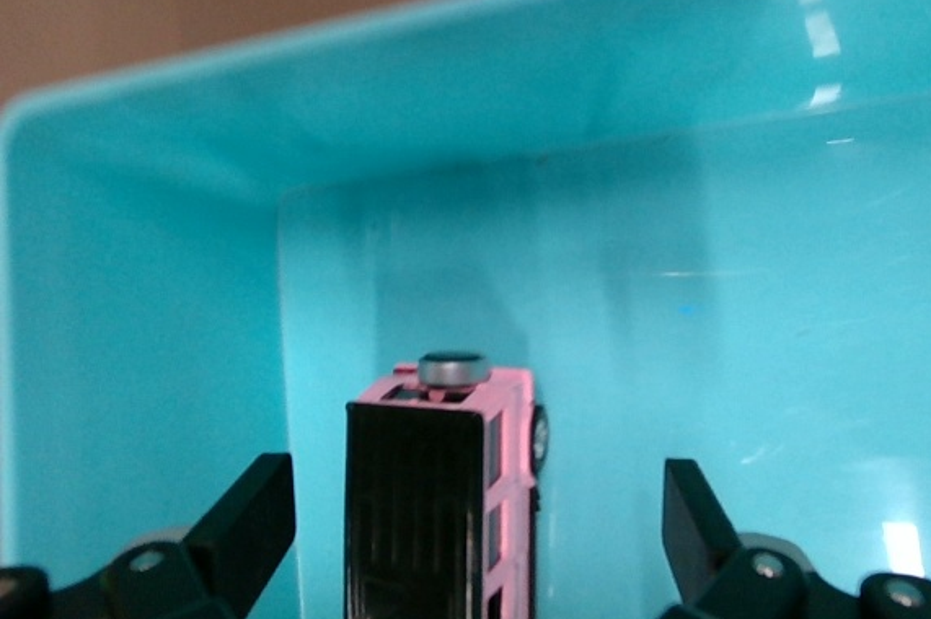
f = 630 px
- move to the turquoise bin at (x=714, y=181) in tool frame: right by 73 mm, up by 74 mm, forward by 49 mm
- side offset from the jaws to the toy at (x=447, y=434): left by 10 mm
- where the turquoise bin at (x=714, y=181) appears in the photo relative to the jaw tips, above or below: above
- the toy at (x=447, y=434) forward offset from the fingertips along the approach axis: 6 mm
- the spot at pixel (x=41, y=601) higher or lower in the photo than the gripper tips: lower
